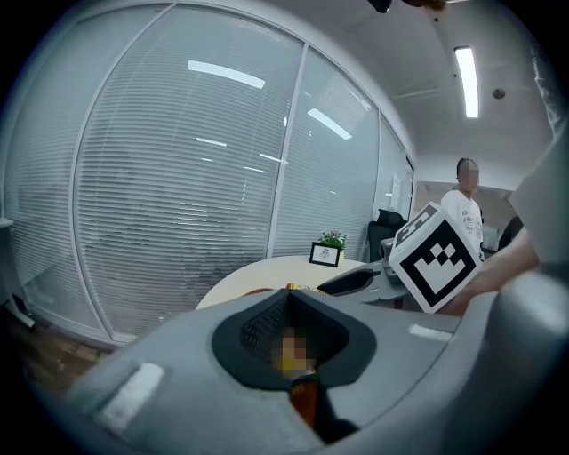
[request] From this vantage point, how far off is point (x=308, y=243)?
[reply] 34.8 in.
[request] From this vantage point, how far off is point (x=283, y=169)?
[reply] 27.3 in.
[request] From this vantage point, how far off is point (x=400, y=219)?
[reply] 49.0 in.
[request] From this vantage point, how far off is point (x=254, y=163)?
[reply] 24.8 in.
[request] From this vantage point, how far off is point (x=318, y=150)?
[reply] 31.1 in.
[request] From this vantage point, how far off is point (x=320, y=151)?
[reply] 31.4 in.
